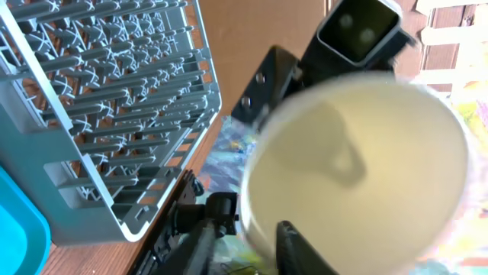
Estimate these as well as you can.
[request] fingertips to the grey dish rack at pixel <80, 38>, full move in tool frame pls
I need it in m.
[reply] 0.235 metres to the left; 0.046 metres up; 0.307 metres forward
